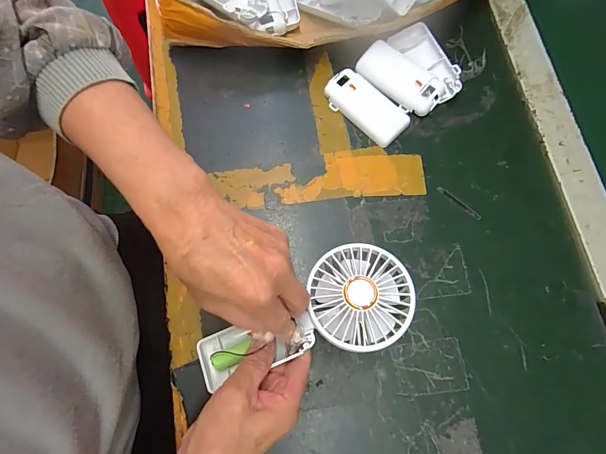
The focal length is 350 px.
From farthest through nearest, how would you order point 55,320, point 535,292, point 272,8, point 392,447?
point 272,8, point 535,292, point 392,447, point 55,320

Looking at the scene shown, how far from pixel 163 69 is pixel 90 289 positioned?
0.860 ft

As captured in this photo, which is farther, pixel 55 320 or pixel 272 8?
pixel 272 8

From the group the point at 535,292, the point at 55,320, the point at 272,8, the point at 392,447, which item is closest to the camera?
the point at 55,320

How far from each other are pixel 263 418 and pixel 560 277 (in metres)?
0.300

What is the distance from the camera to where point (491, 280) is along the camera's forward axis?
13.20 inches

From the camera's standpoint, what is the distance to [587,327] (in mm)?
322

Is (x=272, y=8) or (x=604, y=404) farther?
(x=272, y=8)

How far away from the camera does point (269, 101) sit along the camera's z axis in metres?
0.386

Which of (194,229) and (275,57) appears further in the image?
(275,57)

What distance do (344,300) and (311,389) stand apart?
92 millimetres

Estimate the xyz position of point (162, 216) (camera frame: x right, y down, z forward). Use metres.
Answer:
(-0.092, -0.007, 0.226)

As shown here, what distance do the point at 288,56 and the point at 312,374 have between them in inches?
13.20

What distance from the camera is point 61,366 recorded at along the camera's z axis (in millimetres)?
220

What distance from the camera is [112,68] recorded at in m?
0.263

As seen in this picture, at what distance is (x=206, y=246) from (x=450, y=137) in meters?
0.287

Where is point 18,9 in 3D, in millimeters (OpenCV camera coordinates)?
(-187, -144, 230)

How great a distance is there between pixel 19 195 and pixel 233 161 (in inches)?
7.38

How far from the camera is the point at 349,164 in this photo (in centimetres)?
36.5

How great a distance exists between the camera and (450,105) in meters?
0.379

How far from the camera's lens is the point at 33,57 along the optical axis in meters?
0.227

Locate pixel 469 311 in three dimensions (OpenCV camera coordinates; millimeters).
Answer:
(156, 80, 328)

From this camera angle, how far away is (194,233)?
0.736ft
